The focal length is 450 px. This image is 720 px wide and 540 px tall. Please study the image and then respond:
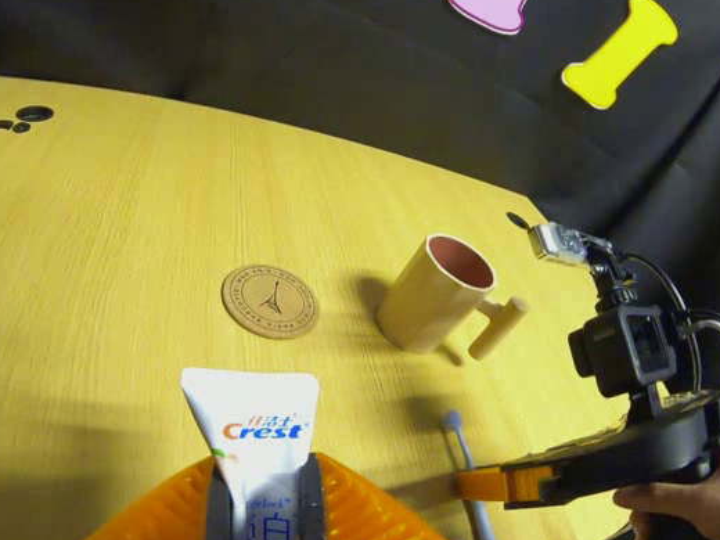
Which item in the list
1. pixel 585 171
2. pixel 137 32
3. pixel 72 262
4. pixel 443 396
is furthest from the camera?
pixel 585 171

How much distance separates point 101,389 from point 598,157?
3.300 ft

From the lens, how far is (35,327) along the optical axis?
261 mm

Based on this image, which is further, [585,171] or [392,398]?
[585,171]

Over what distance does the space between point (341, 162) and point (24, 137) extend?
0.46 metres

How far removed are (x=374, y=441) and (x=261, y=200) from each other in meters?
0.34

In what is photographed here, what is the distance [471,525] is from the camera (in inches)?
12.08

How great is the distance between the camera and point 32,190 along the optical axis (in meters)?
0.35

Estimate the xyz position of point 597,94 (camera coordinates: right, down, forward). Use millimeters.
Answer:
(488, -380, 728)

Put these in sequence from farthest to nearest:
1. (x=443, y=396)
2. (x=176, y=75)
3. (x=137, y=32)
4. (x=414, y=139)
(x=414, y=139) > (x=176, y=75) > (x=137, y=32) > (x=443, y=396)

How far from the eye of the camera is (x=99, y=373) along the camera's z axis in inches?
10.46

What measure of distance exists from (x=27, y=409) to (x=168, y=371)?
0.361 ft

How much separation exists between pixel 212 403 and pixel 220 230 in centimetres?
35.2

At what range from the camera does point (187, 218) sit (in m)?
0.43

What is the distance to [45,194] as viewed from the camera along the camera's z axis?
359mm

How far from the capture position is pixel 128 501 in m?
0.21

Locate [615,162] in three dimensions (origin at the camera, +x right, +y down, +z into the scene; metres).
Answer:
(0.602, -0.271, 0.879)

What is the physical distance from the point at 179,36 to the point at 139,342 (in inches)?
19.54

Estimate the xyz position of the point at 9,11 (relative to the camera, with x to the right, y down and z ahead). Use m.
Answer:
(-0.456, -0.419, 0.366)

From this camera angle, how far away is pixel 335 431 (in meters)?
0.33

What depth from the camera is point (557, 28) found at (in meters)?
0.60

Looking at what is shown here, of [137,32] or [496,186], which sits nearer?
[137,32]

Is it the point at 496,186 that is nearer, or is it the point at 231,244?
the point at 231,244
